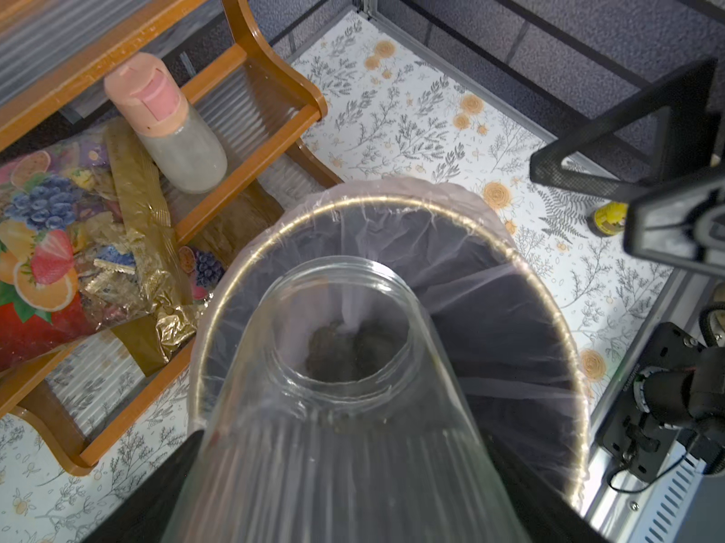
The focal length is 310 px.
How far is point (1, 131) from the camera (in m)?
0.19
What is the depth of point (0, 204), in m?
0.26
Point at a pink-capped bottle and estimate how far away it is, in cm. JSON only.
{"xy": [142, 89], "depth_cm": 22.9}
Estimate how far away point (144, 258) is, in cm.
26.9
